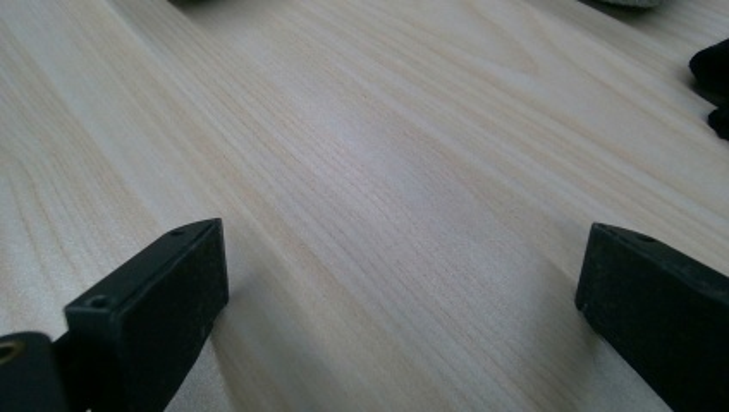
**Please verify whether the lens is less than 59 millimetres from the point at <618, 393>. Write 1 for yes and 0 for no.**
0

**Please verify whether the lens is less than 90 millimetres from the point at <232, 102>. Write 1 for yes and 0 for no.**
0

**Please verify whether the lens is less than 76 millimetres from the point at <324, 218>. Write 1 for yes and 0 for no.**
0

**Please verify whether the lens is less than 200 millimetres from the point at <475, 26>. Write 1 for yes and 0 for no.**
1

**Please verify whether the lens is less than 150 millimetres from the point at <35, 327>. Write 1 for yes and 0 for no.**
1

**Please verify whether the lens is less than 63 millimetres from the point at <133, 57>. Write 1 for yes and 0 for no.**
0

